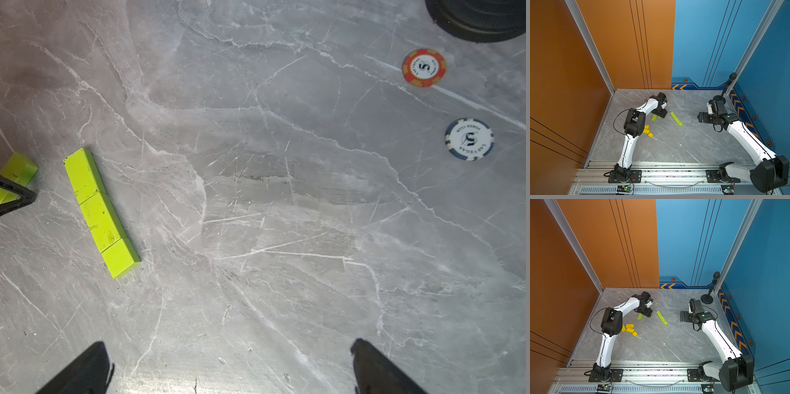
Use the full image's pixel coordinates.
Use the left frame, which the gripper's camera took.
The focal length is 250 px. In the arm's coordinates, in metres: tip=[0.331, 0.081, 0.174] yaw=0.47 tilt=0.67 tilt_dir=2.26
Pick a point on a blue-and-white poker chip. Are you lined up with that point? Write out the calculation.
Blue-and-white poker chip: at (469, 138)
Spot straight below the gripper: (260, 300)
Offset right in the picture ≈ 0.208 m
Offset up in the picture ≈ 0.148 m
Picture right, in the arm's axes = (cos(yaw), sin(yaw)) = (cos(0.47), sin(0.47)) = (0.892, 0.453)
Picture up, in the arm's axes = (-sin(yaw), cos(yaw)) = (-0.453, 0.892)
Move = offset right × picture right + offset up × picture up = 0.208 × (0.892, 0.453) + 0.148 × (-0.453, 0.892) = (0.118, 0.226) m
Goal = tip + move = (0.331, 0.081) + (0.118, 0.226) = (0.449, 0.307) m
Length of the move = √(0.118² + 0.226²) = 0.255 m
Lined up (within 0.02 m)? 0.255 ≥ 0.02, so no
